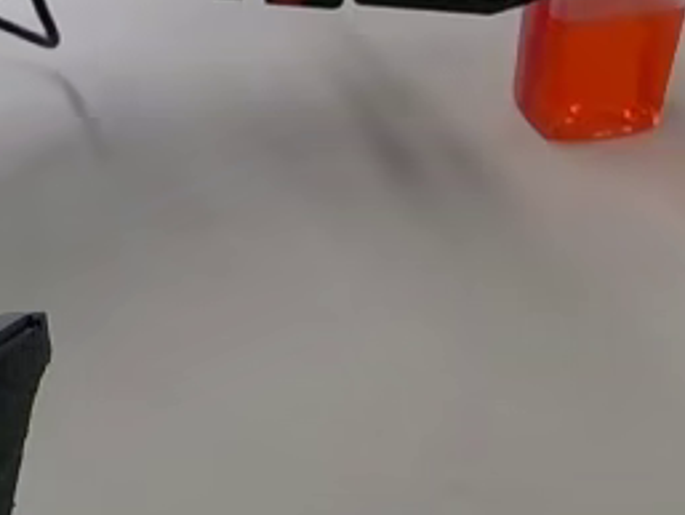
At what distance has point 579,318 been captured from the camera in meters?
0.34

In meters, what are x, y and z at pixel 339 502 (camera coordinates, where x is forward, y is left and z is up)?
(0.281, 0.001, -0.066)

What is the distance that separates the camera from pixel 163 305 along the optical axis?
0.34 metres

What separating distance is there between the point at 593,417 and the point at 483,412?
0.104 ft

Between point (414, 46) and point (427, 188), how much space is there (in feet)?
0.38

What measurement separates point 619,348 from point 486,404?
2.01 inches

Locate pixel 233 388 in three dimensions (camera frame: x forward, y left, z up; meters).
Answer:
(0.313, 0.033, -0.039)

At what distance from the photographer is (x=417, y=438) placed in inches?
11.82

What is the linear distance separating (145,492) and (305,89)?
223mm

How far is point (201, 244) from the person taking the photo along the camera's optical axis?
0.37 metres

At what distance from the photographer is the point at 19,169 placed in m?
0.40

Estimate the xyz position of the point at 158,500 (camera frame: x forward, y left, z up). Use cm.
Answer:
(27.9, 4.9, -6.5)

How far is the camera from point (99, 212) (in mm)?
381

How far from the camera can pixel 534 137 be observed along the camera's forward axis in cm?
42.7

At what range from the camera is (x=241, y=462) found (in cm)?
29.0

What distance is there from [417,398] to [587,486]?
0.06m

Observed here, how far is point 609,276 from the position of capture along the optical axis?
36.0 centimetres

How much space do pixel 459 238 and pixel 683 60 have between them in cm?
17.7
